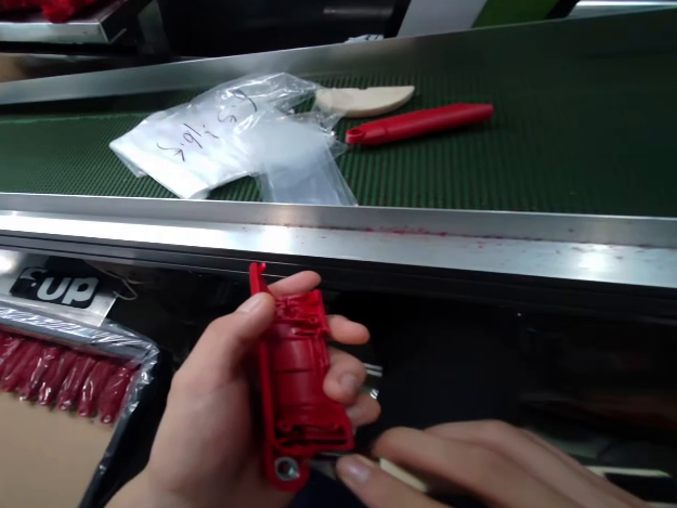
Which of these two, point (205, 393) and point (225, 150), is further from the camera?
point (225, 150)

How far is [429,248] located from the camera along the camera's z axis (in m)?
0.308

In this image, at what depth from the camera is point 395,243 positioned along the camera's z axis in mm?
310

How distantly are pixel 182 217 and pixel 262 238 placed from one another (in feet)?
0.292

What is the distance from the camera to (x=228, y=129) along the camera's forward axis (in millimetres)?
381

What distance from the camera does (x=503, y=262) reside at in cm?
30.4

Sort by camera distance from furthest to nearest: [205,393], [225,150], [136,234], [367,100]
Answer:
[367,100]
[225,150]
[136,234]
[205,393]

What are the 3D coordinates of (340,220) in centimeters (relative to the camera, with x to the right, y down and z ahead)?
(0.0, -3.7, 31.3)

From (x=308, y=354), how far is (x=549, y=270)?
206 millimetres

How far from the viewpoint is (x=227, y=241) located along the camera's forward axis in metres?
0.308

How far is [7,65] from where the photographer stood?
51.0 centimetres

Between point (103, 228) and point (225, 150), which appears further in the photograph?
point (225, 150)

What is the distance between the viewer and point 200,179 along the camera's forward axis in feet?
1.105

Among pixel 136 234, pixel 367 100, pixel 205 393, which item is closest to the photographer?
pixel 205 393

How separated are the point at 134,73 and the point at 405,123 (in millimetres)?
419

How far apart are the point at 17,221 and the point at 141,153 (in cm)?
18.0

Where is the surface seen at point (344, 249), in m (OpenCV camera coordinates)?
(0.003, -0.005, 0.306)

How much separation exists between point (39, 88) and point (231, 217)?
53.8 centimetres

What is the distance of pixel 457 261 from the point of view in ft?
0.999

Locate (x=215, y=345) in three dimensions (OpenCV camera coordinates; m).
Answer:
(-0.049, 0.051, 0.135)

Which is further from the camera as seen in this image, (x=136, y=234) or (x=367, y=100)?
(x=367, y=100)

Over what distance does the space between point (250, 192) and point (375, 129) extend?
0.141 meters

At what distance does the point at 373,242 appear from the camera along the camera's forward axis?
309 millimetres
